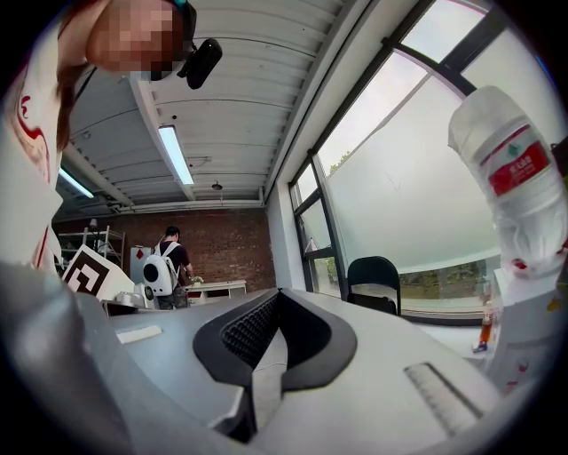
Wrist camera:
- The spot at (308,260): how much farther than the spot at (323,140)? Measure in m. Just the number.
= 0.69
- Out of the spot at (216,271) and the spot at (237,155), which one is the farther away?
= spot at (216,271)
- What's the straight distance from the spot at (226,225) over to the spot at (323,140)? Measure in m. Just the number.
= 2.67
